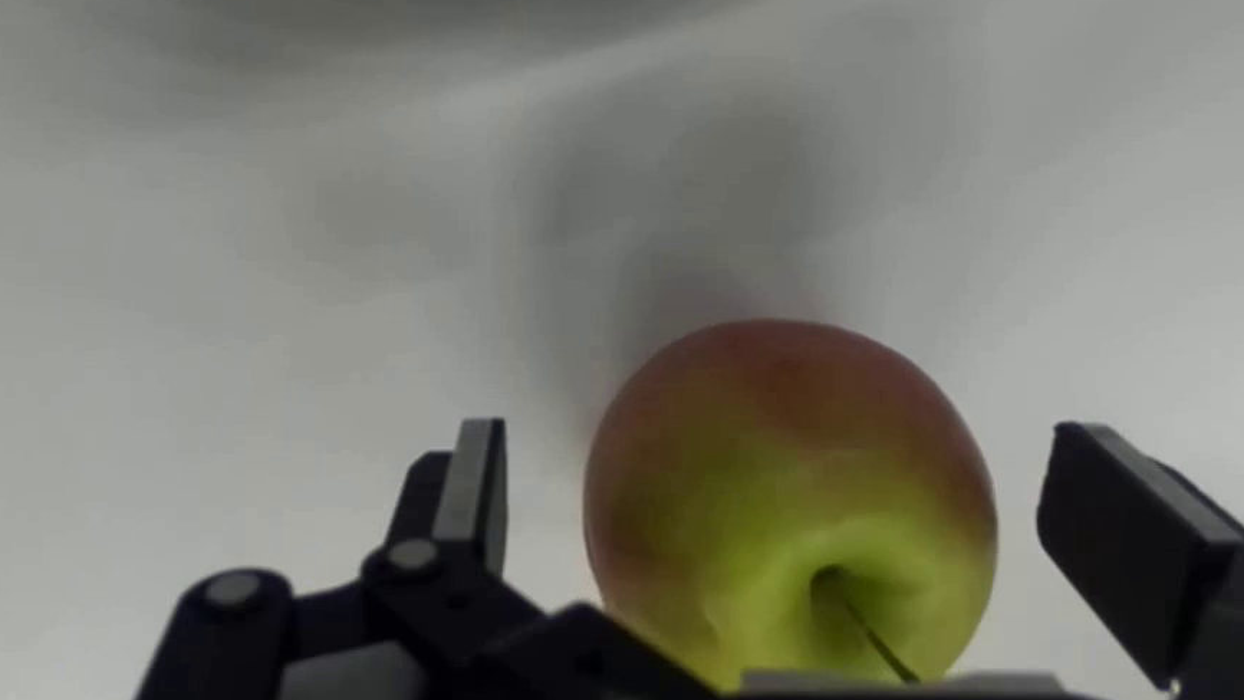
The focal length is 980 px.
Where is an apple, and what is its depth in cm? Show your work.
Position in the image: (785, 477)
Endpoints: (583, 508), (992, 497)
Size in pixels = sqrt((992 - 583)^2 + (508 - 497)^2) = 409 px
Real size ≈ 6.2 cm
Depth = focal length * real size / size in pixels = 980 * 6.2 / 409 = 14.9 cm
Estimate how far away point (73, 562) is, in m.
0.19
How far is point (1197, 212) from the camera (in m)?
0.20
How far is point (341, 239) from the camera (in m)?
0.18
